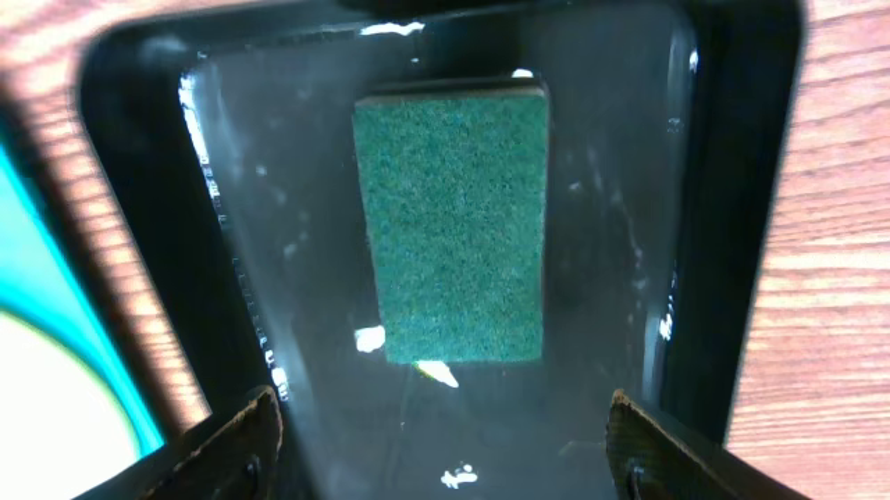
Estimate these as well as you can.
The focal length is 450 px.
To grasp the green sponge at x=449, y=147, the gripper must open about 2.1 inches.
